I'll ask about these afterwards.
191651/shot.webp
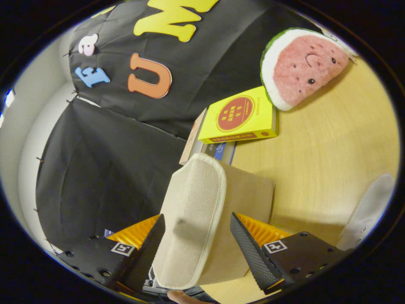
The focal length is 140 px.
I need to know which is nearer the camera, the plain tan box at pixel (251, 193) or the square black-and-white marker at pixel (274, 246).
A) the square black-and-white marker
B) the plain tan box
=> A
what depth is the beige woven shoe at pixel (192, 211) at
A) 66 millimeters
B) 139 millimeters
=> B
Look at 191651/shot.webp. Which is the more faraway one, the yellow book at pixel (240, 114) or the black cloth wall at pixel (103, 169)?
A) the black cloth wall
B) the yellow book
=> A
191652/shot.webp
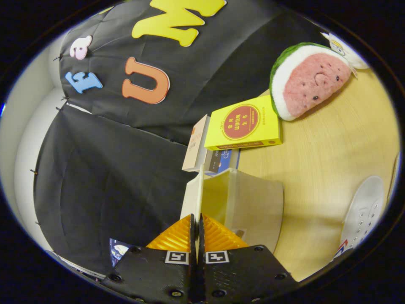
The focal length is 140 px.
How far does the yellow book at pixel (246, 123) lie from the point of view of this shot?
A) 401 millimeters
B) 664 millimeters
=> A
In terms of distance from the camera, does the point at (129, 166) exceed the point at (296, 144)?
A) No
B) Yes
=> B
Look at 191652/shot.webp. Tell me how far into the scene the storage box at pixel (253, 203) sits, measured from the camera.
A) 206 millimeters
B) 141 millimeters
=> A
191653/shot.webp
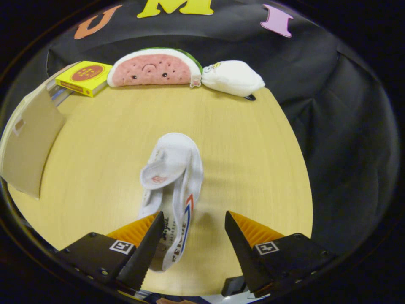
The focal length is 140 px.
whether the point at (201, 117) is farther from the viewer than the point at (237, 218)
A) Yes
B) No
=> A
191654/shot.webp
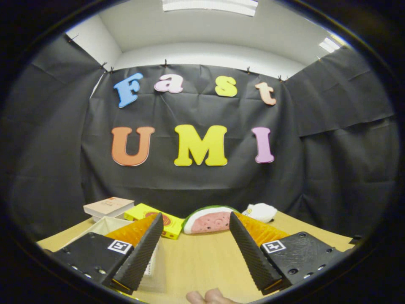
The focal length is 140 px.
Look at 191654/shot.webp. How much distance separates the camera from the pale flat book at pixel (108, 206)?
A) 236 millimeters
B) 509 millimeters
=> B
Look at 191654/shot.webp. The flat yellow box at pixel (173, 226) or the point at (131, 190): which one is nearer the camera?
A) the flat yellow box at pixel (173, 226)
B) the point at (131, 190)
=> A
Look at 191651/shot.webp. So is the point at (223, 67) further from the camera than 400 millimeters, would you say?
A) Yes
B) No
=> A
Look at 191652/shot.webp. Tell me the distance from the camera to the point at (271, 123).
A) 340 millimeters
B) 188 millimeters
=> A
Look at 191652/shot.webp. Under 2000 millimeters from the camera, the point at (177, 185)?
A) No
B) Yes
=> B
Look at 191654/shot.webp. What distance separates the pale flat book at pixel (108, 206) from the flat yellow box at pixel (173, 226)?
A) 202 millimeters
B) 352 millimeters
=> B
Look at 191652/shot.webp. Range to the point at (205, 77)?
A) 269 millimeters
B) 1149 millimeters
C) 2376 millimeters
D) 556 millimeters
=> D
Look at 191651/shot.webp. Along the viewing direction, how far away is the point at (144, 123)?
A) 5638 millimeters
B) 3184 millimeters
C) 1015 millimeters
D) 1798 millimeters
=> C
